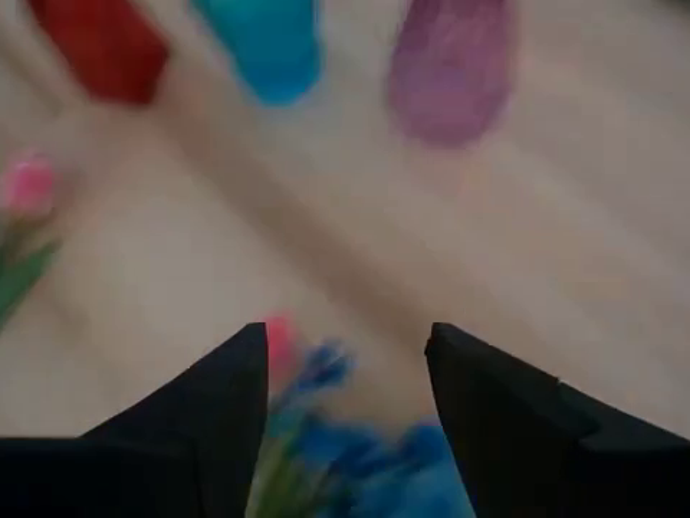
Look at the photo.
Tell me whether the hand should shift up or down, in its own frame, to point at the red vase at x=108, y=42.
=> up
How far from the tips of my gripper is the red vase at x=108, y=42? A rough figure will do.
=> roughly 10 inches
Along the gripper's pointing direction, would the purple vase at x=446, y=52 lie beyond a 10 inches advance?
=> no
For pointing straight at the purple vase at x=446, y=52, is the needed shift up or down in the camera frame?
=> up
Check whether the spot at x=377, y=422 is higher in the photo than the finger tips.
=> no
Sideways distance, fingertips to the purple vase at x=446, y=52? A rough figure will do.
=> right 2 inches
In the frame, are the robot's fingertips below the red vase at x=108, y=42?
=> yes
